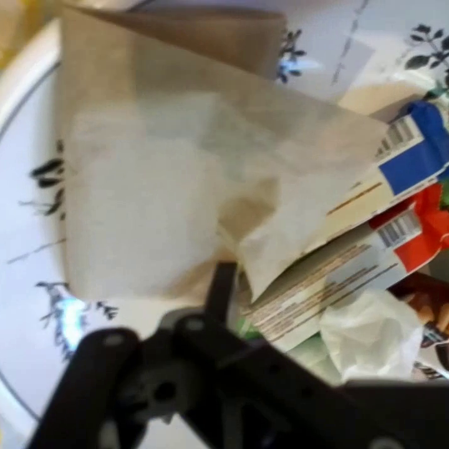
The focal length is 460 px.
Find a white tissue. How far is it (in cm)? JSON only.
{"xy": [371, 329], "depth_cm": 24.0}
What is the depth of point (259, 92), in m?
0.174
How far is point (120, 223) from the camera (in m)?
0.207
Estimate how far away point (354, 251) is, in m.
0.248
